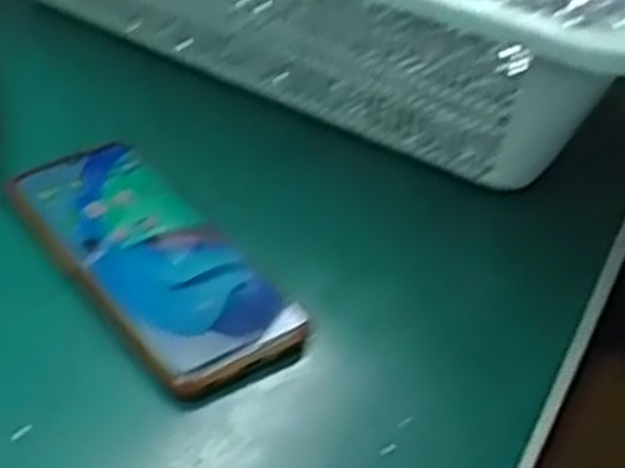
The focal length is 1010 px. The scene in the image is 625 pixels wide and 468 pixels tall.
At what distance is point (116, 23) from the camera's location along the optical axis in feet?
2.13

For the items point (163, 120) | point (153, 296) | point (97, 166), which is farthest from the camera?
point (163, 120)

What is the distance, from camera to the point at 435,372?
0.69 meters

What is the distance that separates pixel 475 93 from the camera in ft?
1.75

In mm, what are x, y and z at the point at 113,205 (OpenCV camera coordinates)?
(-100, -15, 503)

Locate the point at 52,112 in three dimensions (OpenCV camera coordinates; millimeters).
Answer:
(-181, -85, 686)

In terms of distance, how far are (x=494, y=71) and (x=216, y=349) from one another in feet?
0.67

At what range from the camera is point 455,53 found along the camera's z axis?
1.694 ft

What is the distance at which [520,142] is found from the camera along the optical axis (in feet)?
1.81

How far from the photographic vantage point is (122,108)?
2.228 ft

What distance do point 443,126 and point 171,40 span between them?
7.19 inches

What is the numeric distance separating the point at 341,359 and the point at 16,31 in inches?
12.72

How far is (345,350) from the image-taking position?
0.72 metres

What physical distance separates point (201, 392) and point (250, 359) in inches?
1.02

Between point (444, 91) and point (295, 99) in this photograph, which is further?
point (295, 99)

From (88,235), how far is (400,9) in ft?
0.62

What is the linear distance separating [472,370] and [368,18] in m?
0.26

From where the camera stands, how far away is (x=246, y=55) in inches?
23.64

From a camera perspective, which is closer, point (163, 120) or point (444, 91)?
point (444, 91)

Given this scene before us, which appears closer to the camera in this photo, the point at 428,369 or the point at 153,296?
the point at 153,296

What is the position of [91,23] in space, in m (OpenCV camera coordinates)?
(-0.147, -0.141, 0.662)

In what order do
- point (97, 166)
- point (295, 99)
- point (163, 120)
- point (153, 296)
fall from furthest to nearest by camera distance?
point (163, 120), point (295, 99), point (97, 166), point (153, 296)

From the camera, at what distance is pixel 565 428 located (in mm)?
1652
